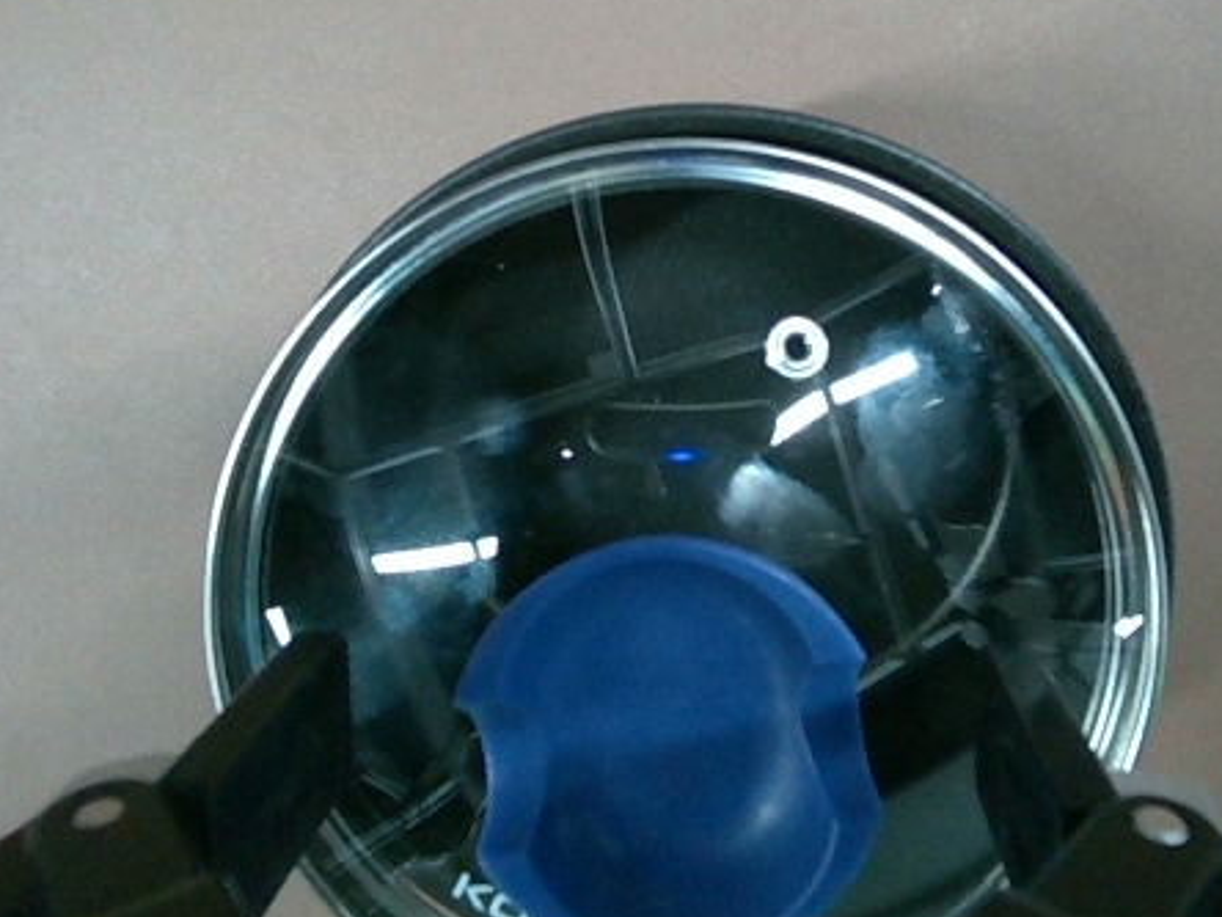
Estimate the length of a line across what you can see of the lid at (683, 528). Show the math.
Physical span ≈ 16.8 cm
Edges: (212, 531), (1164, 525)
Span in the image = √((1164 − 212)² + (531 − 525)²) = 952 px
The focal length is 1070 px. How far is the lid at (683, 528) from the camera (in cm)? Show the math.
Depth = focal length × physical span ÷ span in the image = 1070 × 16.8 ÷ 952 = 18.9 cm
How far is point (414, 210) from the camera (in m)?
0.19
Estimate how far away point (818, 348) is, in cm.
19.7
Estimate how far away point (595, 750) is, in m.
0.15
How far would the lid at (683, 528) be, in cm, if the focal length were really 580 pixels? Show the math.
Depth = focal length × physical span ÷ span in the image = 580 × 16.8 ÷ 952 = 10.2 cm
